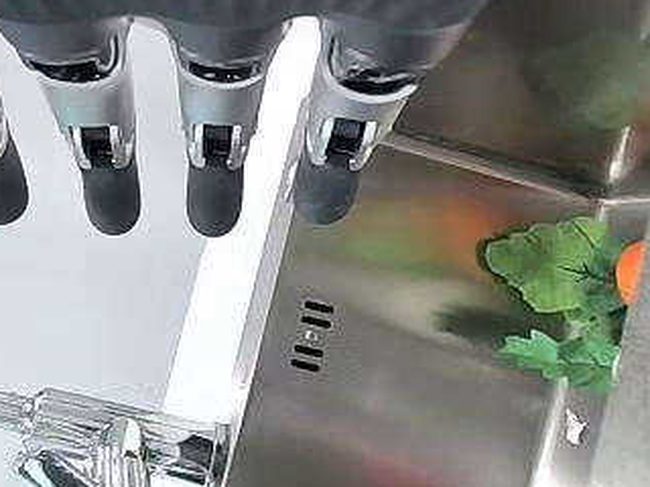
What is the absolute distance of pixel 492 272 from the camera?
0.481m

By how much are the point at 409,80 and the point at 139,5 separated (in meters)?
0.053

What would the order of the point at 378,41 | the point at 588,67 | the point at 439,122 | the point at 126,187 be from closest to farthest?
the point at 378,41
the point at 126,187
the point at 588,67
the point at 439,122

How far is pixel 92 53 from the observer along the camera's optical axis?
0.107 meters

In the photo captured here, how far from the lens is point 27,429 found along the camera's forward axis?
1.402 feet

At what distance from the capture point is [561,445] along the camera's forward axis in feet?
1.602

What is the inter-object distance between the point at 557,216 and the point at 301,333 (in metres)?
0.197

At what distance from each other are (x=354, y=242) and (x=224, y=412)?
15.8 cm

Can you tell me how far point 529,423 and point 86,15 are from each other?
0.481 metres

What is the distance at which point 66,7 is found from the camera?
0.066 meters

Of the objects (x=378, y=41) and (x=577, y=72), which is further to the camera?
(x=577, y=72)

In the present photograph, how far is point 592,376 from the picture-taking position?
17.05 inches

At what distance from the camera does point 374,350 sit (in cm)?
46.7

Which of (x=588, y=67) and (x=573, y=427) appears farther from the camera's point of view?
(x=573, y=427)

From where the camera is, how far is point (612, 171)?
46.7cm

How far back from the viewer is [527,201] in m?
0.483

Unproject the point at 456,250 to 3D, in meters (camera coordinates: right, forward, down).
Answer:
(0.088, 0.474, 0.004)

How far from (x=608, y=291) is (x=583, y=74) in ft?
0.612

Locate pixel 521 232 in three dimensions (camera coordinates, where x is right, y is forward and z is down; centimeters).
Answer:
(13.2, 48.1, -0.9)

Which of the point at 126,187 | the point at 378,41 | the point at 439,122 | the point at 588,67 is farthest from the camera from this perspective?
the point at 439,122

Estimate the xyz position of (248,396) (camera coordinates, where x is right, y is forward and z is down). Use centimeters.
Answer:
(-5.3, 44.9, 10.5)

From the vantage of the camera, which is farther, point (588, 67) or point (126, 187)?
point (588, 67)

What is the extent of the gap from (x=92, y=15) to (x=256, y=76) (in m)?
0.053
